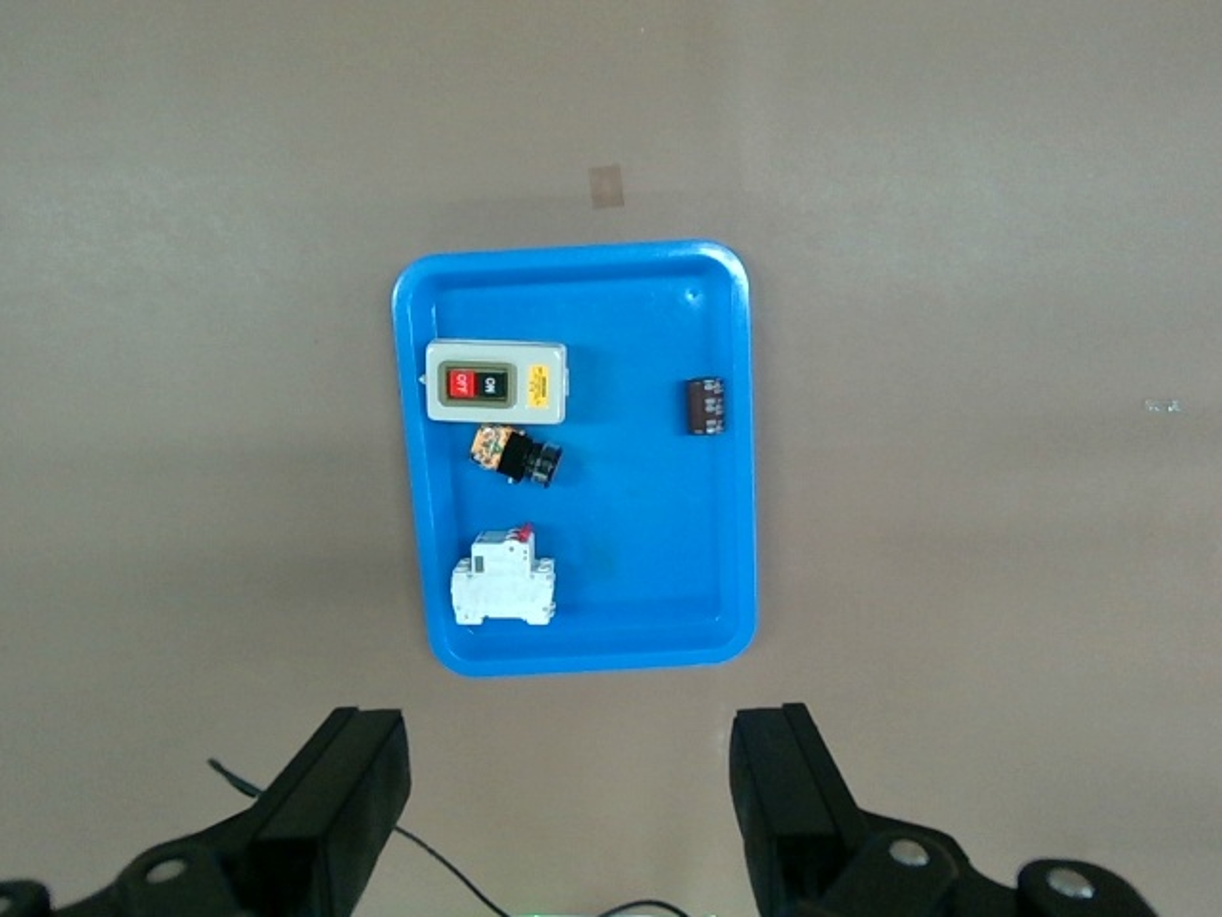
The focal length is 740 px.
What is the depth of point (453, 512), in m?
0.60
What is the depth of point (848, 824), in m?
0.12
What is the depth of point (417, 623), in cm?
62.4
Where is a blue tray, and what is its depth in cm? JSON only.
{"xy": [642, 520], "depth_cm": 60.9}
